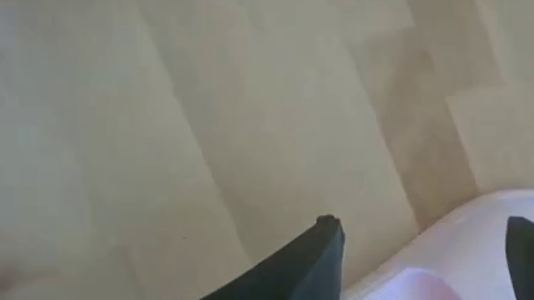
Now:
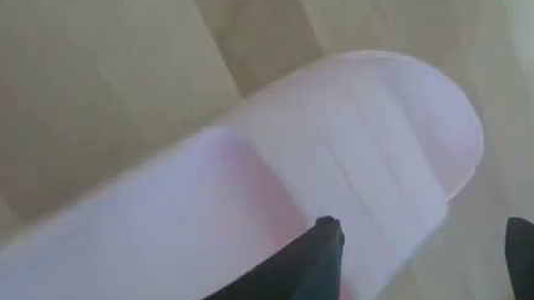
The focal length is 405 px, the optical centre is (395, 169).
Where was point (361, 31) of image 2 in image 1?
[507, 164]
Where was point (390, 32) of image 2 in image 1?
[530, 163]
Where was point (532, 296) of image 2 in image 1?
on the gripper
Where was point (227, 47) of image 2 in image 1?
[408, 184]
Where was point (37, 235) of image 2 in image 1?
out of view
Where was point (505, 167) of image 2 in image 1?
out of view
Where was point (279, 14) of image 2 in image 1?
[446, 155]
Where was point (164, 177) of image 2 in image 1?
[359, 287]
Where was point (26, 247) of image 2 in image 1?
out of view
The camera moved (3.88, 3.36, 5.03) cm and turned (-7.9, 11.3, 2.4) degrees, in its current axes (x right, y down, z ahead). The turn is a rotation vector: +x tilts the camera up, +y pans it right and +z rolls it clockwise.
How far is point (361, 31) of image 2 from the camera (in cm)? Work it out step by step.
In image 1: (507, 164)
Lens distortion: small
With the camera's turn undone = (507, 164) rotated by (7.9, -11.3, -2.4) degrees = (424, 106)
Parallax in y = 106 - 31 = 75 px
Pixels from centre = 106 - 169 = -63 px
Depth = (focal length · move down - pixels from centre · move ahead) / parallax = (405 · 3.36 - (-63) · 5.03) / 75 = (1360.8 - (-316.89)) / 75 = 1677.69 / 75 = 22.4 cm
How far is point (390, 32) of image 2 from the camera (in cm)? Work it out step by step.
In image 1: (530, 163)
Lens distortion: small
With the camera's turn undone = (530, 163) rotated by (7.9, -11.3, -2.4) degrees = (445, 104)
Parallax in y = 104 - 32 = 72 px
Pixels from centre = 104 - 169 = -65 px
Depth = (focal length · move down - pixels from centre · move ahead) / parallax = (405 · 3.36 - (-65) · 5.03) / 72 = (1360.8 - (-326.95)) / 72 = 1687.75 / 72 = 23.4 cm
